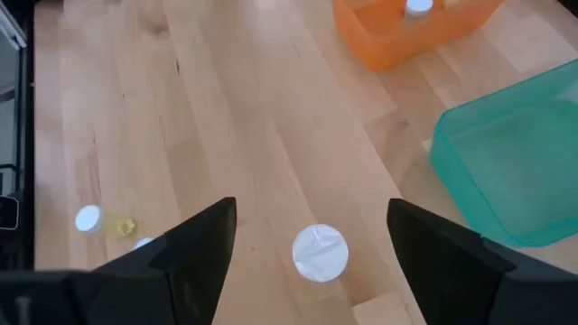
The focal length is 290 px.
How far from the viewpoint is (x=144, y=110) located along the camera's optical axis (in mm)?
412

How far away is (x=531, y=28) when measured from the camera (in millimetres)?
358

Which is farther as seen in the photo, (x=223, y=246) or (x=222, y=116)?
(x=222, y=116)

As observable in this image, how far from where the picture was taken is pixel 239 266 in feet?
1.02

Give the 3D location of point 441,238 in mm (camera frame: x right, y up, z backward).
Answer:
(40, -20, -76)

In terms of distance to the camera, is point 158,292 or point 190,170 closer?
point 158,292

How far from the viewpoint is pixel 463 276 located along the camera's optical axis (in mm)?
69

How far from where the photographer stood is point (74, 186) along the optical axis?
0.38 metres

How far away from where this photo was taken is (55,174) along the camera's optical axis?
1.302 ft

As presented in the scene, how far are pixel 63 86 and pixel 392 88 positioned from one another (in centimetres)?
49.4

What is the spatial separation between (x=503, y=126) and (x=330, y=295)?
0.847 ft

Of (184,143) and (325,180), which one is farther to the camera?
(184,143)

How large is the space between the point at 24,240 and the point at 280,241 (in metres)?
0.32

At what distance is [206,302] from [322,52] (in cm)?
37.7

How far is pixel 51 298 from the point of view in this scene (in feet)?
0.11

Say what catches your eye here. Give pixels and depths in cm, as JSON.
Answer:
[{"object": "amber bottle", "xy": [321, 252], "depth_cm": 23.7}]

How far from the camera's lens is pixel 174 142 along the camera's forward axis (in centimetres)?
38.3

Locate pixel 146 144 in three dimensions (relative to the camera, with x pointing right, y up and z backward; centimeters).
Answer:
(-18.8, 2.2, -38.9)
